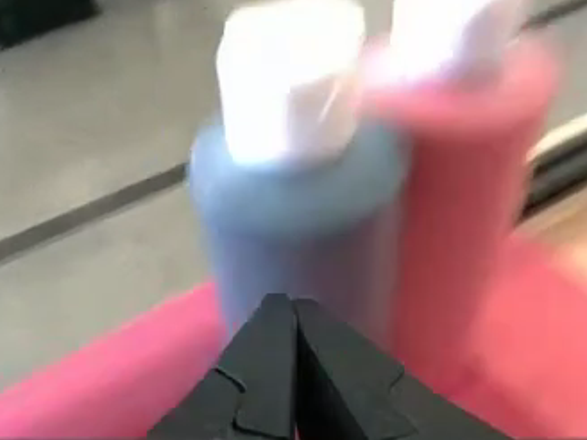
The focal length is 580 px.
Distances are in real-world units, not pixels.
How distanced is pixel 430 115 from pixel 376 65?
1.9cm

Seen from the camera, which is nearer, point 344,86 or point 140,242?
point 344,86

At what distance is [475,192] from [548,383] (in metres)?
0.103

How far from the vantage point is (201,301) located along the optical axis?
20.7 centimetres

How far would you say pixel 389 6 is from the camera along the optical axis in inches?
88.02

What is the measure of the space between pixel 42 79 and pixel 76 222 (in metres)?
0.801

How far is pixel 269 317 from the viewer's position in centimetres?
9.6

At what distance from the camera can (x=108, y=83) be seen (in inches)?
77.99

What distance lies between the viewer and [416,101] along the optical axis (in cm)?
13.6

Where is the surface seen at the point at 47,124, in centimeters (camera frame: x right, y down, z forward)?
(-81.2, -31.6, 183.8)

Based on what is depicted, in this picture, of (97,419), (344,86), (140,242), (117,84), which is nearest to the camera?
(344,86)

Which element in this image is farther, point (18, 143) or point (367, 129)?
point (18, 143)

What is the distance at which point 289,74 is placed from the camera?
0.347 feet

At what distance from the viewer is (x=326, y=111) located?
0.113 m

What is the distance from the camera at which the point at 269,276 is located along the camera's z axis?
4.84 inches

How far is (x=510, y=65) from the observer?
0.142 m

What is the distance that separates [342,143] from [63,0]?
2.461 m

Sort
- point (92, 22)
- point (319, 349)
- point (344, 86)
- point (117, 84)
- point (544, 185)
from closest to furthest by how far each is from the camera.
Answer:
point (319, 349) < point (344, 86) < point (544, 185) < point (117, 84) < point (92, 22)

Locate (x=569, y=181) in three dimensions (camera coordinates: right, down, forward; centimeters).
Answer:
(13.9, -1.9, 30.6)

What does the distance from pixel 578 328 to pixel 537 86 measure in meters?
0.093

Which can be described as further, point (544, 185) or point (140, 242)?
point (140, 242)

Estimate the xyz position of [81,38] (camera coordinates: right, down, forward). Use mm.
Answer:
(-840, -719, 2216)

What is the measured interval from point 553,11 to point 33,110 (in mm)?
1851
